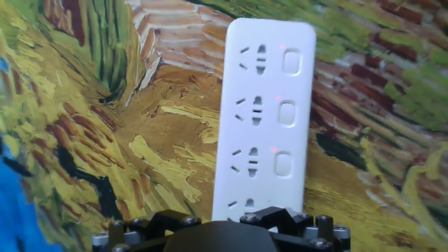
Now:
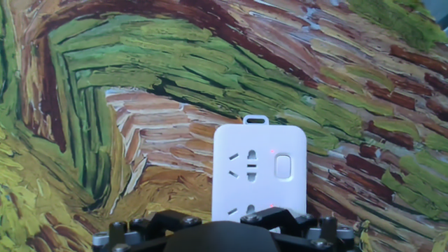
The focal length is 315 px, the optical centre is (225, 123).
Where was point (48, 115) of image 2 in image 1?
[68, 10]
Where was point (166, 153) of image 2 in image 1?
[179, 53]
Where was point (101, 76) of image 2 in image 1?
out of view
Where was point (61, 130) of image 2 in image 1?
[81, 25]
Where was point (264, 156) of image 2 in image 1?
[274, 51]
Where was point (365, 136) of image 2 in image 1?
[371, 47]
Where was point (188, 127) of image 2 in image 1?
[201, 28]
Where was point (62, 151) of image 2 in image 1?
[81, 45]
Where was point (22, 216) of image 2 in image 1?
[42, 104]
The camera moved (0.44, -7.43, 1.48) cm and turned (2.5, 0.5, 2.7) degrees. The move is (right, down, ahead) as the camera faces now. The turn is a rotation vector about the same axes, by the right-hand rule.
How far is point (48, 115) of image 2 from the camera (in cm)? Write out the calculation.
In image 1: (68, 10)
Lens distortion: small
Without the rotation = (68, 10) rotated by (-2.5, -0.5, -2.7) degrees = (62, 32)
Parallax in y = 32 - 115 = -83 px
Pixels from centre = 32 - 123 = -91 px
Depth = (focal length * move down - pixels from centre * move ahead) / parallax = (315 * (-7.43) - (-91) * 1.48) / (-83) = (-2340.45 - (-134.68)) / (-83) = -2205.77 / (-83) = 26.6 cm
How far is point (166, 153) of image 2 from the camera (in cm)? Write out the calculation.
In image 1: (179, 53)
Lens distortion: small
Without the rotation = (179, 53) rotated by (-2.5, -0.5, -2.7) degrees = (174, 69)
Parallax in y = 69 - 153 = -84 px
Pixels from centre = 69 - 123 = -54 px
Depth = (focal length * move down - pixels from centre * move ahead) / parallax = (315 * (-7.43) - (-54) * 1.48) / (-84) = (-2340.45 - (-79.92)) / (-84) = -2260.53 / (-84) = 26.9 cm
